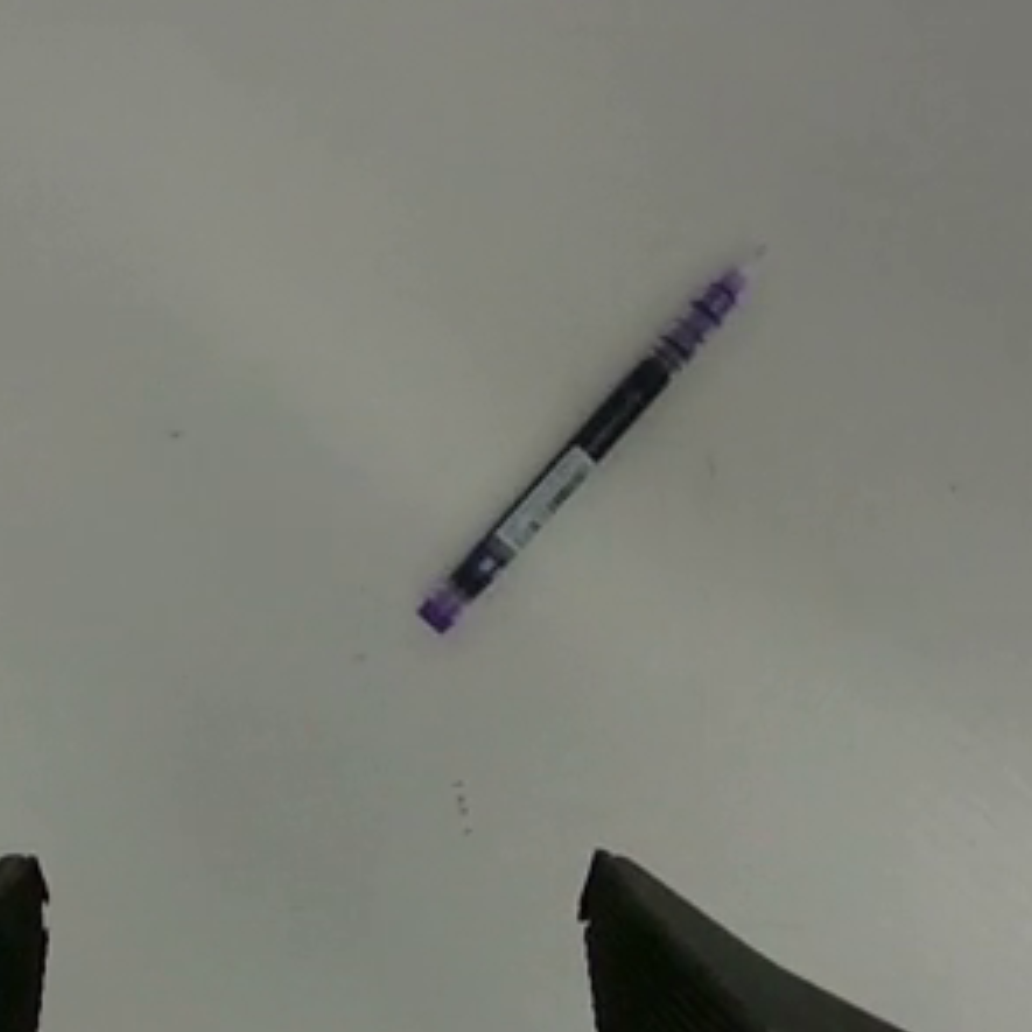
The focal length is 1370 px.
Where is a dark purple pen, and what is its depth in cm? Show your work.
Location: (638, 390)
Endpoints: (429, 625), (761, 252)
Size in pixels = sqrt((761 - 429)^2 + (625 - 252)^2) = 499 px
Real size ≈ 12.3 cm
Depth = focal length * real size / size in pixels = 1370 * 12.3 / 499 = 33.8 cm
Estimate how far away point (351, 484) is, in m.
0.362
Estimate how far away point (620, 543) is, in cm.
34.1
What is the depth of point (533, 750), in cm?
34.7
